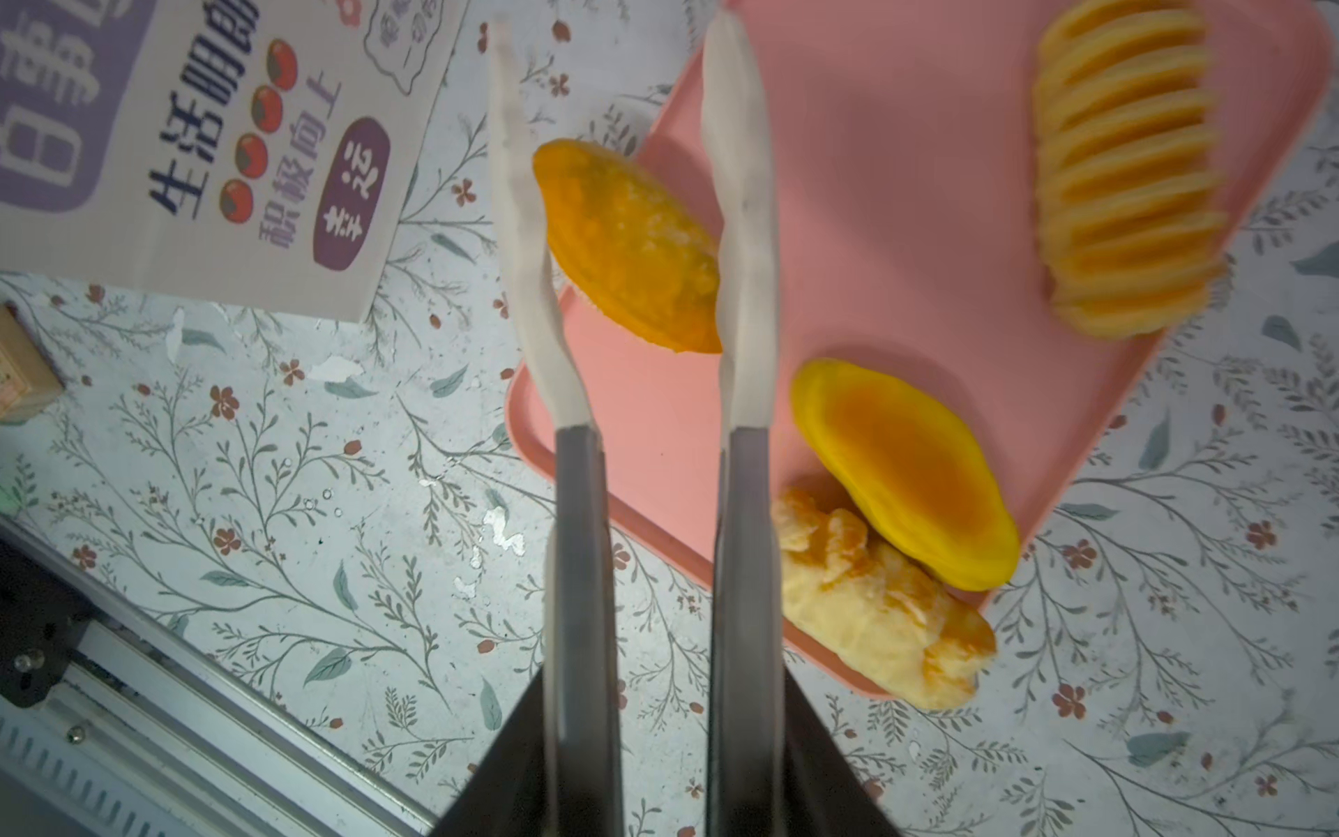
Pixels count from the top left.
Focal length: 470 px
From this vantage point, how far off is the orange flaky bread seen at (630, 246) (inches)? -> Roughly 7.8 inches.
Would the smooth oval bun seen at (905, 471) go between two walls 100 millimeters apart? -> Yes.
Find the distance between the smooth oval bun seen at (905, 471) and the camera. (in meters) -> Roughly 0.211 meters.
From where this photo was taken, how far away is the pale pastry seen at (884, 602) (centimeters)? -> Roughly 19.8 centimeters.
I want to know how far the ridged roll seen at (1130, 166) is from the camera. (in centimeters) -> Roughly 20.3 centimeters.
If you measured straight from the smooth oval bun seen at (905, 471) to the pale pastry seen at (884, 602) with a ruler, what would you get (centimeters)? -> Roughly 5.4 centimeters.
